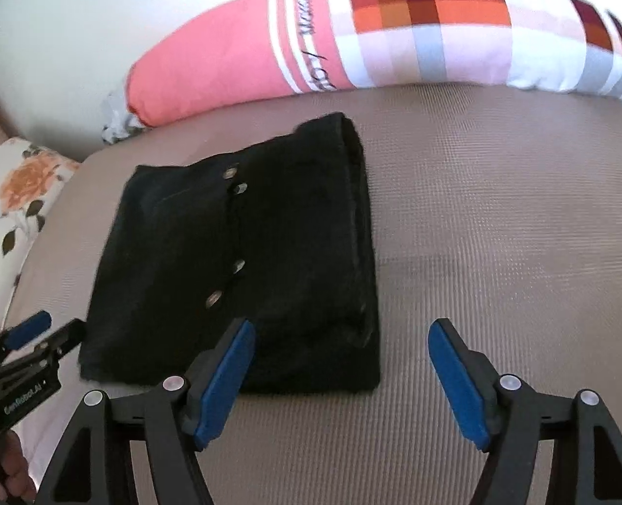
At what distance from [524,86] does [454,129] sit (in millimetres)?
151

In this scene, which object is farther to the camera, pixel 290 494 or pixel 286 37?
pixel 286 37

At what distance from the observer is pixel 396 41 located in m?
0.253

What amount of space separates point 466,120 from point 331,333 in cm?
25.9

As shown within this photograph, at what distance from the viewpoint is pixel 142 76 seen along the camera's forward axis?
0.374 metres

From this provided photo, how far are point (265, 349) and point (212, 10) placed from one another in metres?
0.445

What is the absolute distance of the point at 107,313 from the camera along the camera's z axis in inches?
8.61

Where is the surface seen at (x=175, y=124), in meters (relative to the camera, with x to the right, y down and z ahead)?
(-0.225, -0.204, 0.426)

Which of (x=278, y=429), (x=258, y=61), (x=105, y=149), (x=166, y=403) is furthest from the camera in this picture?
(x=105, y=149)

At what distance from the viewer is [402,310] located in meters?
0.183

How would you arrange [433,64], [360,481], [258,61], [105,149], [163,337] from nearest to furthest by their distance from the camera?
[360,481] → [163,337] → [433,64] → [258,61] → [105,149]

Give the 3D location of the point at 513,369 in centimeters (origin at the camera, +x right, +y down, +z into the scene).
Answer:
(11.8, 7.2, 14.0)

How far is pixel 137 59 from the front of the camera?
0.407 meters

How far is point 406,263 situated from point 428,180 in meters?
0.082

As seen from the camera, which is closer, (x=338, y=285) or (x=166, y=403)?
(x=166, y=403)

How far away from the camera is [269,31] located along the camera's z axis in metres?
0.285

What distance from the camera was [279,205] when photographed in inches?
7.82

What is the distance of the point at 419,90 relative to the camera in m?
0.307

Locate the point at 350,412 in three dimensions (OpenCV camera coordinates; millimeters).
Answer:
(21, 94, 158)

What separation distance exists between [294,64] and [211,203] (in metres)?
0.202

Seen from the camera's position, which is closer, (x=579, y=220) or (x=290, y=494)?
(x=290, y=494)

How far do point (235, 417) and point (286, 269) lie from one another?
10.5 centimetres

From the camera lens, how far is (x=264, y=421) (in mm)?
167
